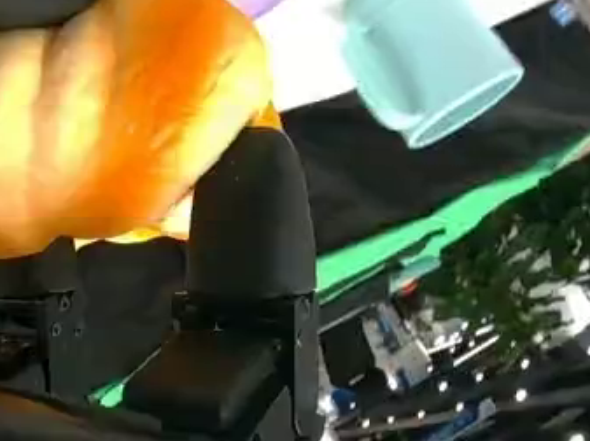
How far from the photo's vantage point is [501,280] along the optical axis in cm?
434.1

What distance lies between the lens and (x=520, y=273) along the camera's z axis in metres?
4.315

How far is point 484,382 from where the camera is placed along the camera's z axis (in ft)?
16.410

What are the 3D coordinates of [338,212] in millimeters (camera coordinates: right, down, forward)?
(54, -9, 901)

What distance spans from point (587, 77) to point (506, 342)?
3665 millimetres

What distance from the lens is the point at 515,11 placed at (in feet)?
2.226

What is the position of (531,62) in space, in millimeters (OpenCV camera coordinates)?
(320, -215, 1001)

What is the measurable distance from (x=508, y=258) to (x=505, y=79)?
405.6cm

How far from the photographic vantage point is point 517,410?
16.244 ft

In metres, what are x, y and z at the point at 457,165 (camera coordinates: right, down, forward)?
(0.213, -0.071, 0.949)

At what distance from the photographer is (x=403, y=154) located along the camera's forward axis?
930 mm

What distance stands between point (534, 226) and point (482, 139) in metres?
3.475

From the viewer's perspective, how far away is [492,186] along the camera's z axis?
101.7 centimetres

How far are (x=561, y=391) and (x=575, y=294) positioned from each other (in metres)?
0.913

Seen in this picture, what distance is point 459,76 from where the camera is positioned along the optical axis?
0.412m

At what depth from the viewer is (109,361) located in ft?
2.724
